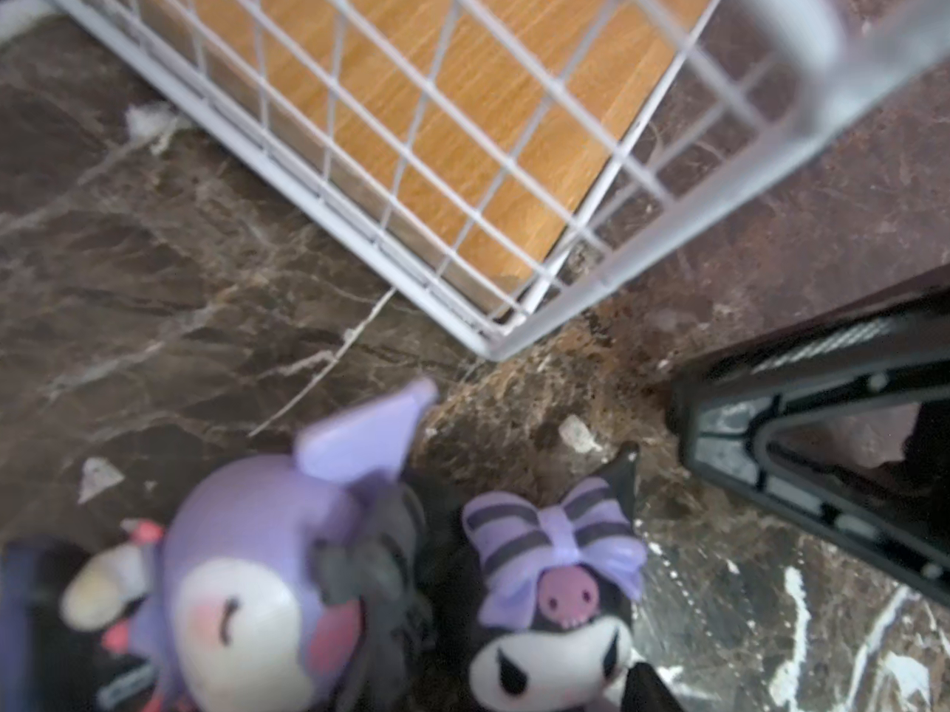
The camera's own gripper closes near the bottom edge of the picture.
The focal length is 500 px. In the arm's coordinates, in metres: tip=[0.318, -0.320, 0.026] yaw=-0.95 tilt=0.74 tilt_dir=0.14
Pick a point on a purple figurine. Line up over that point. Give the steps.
Purple figurine: at (544, 587)
Going straight down, the gripper lands at: (502, 689)
Gap right in the image ≈ 0.000 m
Gap up in the image ≈ 0.019 m
Image right, in the arm's axes = (cos(yaw), sin(yaw)) = (cos(-0.95), sin(-0.95)) = (0.582, -0.813)
Image up, in the arm's axes = (-sin(yaw), cos(yaw)) = (0.813, 0.582)
Move = gap right × image right + gap up × image up = 0.000 × (0.582, -0.813) + 0.019 × (0.813, 0.582) = (0.015, 0.011) m
New position = tip + move = (0.318, -0.320) + (0.015, 0.011) = (0.333, -0.309) m
Length of the move = √(0.015² + 0.011²) = 0.019 m
Lined up already (within 0.02 m)? 0.019 < 0.02, so yes
